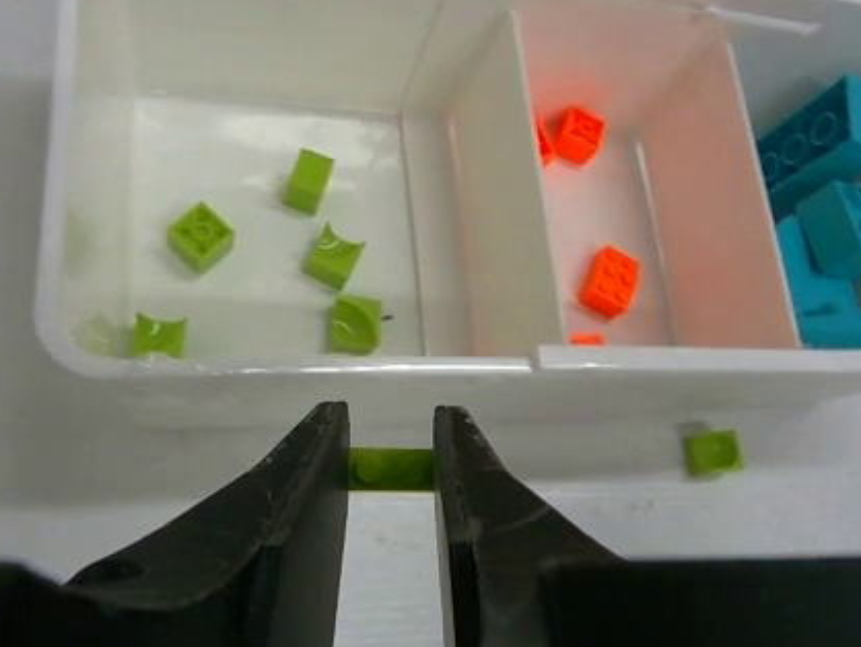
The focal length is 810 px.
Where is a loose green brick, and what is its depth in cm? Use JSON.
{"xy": [713, 450], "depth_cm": 31.1}
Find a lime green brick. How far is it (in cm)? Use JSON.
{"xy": [390, 468], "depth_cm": 13.9}
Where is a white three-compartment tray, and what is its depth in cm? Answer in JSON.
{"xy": [266, 382], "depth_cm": 19.2}
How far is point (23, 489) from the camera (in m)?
0.24
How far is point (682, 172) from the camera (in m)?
0.32
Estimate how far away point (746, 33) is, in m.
0.30
